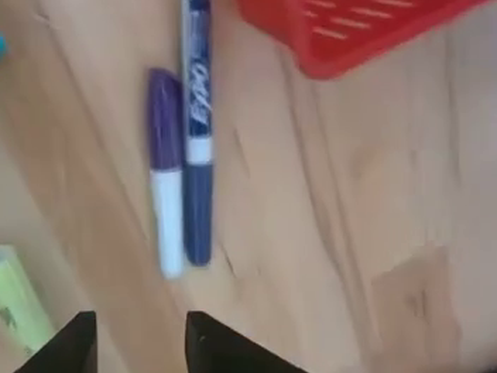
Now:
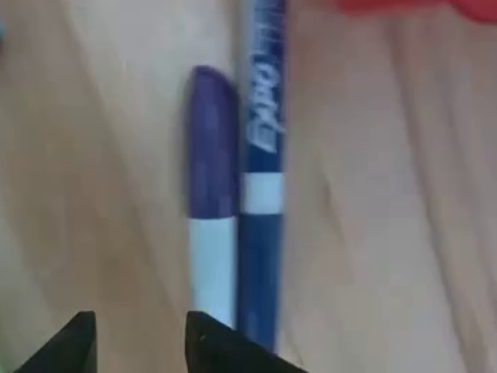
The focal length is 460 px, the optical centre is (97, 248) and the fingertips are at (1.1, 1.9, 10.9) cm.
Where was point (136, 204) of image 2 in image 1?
[114, 164]
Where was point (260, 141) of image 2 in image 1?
[198, 117]
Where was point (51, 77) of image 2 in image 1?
[46, 76]
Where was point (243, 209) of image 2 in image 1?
[187, 162]
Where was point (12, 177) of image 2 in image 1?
[24, 152]
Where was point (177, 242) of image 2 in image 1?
[144, 186]
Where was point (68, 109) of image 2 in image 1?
[60, 99]
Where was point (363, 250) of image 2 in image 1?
[261, 178]
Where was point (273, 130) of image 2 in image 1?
[206, 109]
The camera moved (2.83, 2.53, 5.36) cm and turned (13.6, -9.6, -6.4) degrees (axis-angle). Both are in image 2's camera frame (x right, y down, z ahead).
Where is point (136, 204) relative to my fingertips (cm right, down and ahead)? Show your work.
Same point in image 1: (114, 164)
Lens distortion: small
Corrected for the turn = (114, 164) rotated by (-13.6, 9.6, 6.4) degrees = (195, 280)
Disparity in y = 280 - 204 = 76 px
Pixels from centre = 280 - 248 = 32 px
Depth = (focal length * move down - pixels from centre * move ahead) / disparity = (460 * 2.53 - 32 * 5.36) / 76 = (1163.8 - 171.52) / 76 = 992.28 / 76 = 13.1 cm
Right of the camera = (x - centre x) * depth / focal length = (136 - 97) * 13.1 / 460 = 1.1 cm
Down from the camera = (y - centre y) * depth / focal length = (204 - 248) * 13.1 / 460 = -1.3 cm
From the fingertips = (right, down, depth) - fingertips = (1.1, -1.3, 13.1) - (1.1, 1.9, 10.9) = (0.0, -3.2, 2.2) cm
Between the fingers? no
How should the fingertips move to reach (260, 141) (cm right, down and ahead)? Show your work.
Same point in image 1: (198, 117)
Lens distortion: small
Corrected for the turn = (198, 117) rotated by (-13.6, 9.6, 6.4) degrees = (286, 242)
Disparity in y = 242 - 141 = 101 px
Pixels from centre = 242 - 248 = -6 px
Depth = (focal length * move down - pixels from centre * move ahead) / disparity = (460 * 2.53 - (-6) * 5.36) / 101 = (1163.8 - (-32.16)) / 101 = 1195.96 / 101 = 11.8 cm
Right of the camera = (x - centre x) * depth / focal length = (260 - 97) * 11.8 / 460 = 4.2 cm
Down from the camera = (y - centre y) * depth / focal length = (141 - 248) * 11.8 / 460 = -2.7 cm
From the fingertips = (right, down, depth) - fingertips = (4.2, -2.7, 11.8) - (1.1, 1.9, 10.9) = (3.1, -4.6, 0.9) cm
Between the fingers? no
